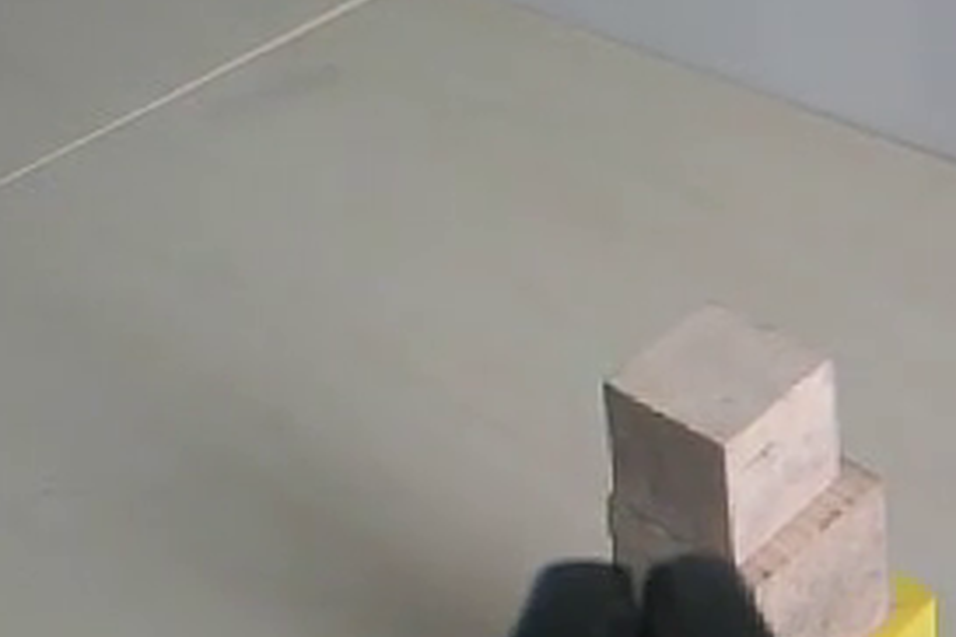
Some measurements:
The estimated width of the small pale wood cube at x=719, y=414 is 6 centimetres.
